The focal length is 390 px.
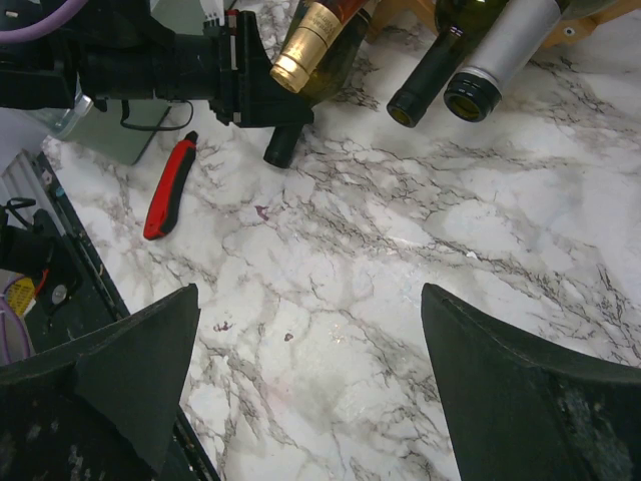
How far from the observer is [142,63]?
1.061 feet

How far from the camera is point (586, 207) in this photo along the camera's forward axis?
1.022ft

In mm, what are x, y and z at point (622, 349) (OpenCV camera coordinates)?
(211, 75, 274)

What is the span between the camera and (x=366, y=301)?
0.364 m

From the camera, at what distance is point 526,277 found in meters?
0.314

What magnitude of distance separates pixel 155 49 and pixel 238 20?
0.076m

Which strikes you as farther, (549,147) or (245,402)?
(245,402)

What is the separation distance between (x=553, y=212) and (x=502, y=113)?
109mm

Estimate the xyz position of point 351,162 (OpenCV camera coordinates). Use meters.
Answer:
(0.029, -0.086, 0.420)

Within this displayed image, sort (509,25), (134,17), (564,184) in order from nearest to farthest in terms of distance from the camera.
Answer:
(509,25) < (134,17) < (564,184)

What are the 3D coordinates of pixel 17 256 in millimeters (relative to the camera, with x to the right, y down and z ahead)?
(-426, 18, 540)

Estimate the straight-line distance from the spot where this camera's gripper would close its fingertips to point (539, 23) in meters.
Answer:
0.191

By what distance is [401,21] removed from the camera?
0.454 metres

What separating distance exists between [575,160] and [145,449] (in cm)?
36.3

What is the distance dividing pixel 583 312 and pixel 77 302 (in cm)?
58.8

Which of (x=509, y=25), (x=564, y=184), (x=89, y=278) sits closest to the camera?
(x=509, y=25)

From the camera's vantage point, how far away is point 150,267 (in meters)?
0.500

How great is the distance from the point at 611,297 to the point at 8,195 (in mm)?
912

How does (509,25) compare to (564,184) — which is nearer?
(509,25)

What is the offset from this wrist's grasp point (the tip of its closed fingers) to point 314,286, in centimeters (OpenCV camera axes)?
(-0.3, 2.3, 24.3)

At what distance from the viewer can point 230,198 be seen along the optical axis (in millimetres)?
477

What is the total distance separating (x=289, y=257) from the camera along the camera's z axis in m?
0.415

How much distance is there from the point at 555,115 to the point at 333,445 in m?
0.349

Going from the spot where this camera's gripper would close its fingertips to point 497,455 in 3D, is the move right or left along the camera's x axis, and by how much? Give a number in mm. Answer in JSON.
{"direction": "right", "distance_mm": 43}

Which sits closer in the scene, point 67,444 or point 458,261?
point 67,444

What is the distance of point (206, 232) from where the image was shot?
0.476 meters

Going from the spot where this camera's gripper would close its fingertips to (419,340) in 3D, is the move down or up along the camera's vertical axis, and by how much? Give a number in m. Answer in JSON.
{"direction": "down", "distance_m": 0.063}
